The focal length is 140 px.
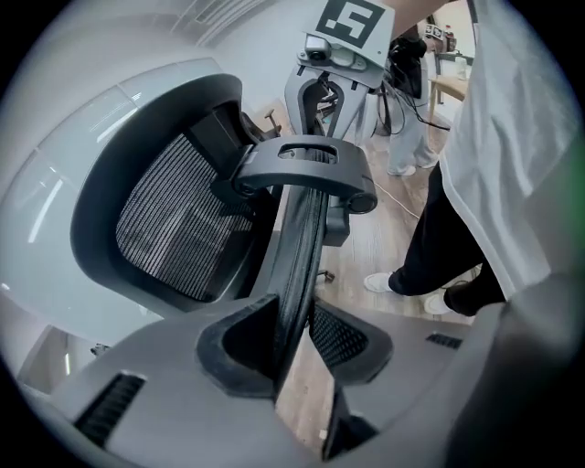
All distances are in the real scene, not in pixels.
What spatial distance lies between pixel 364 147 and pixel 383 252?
126.6cm

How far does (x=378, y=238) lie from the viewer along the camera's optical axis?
2.782 ft

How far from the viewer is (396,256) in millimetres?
742

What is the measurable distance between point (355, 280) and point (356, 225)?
1.316 feet

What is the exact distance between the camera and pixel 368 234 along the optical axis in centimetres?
89.4

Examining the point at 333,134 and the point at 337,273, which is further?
the point at 337,273

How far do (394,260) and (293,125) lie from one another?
907 millimetres

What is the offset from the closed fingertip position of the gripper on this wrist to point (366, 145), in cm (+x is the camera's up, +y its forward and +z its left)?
(106.5, 123.2, -85.2)

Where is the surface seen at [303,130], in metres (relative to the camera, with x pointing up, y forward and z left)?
(0.141, 0.165, -0.014)

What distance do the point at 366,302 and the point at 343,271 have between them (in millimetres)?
235

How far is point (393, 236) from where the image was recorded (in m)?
0.80

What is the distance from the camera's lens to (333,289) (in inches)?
32.67

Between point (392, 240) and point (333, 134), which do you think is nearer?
point (333, 134)

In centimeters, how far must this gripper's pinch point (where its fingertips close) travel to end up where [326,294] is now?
82.6

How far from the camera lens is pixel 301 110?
0.15m

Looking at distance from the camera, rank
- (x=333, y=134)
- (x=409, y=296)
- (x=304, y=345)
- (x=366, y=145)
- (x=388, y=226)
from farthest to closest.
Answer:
(x=366, y=145) → (x=388, y=226) → (x=304, y=345) → (x=409, y=296) → (x=333, y=134)

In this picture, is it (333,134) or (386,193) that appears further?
(386,193)

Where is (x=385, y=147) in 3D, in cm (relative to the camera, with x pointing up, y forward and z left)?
(93.0, 120.5, -100.8)

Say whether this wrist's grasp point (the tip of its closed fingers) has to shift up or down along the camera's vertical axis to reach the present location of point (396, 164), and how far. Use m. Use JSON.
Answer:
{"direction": "up", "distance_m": 0.618}

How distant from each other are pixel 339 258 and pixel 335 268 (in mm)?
74

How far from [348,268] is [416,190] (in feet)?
2.74

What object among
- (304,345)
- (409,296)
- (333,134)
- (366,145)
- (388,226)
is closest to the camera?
(333,134)

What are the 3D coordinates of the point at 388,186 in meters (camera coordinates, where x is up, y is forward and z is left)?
(0.388, 0.987, -0.800)

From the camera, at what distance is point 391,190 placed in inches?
37.65

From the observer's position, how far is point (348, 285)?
0.80 meters

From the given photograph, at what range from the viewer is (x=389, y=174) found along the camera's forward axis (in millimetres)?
1033
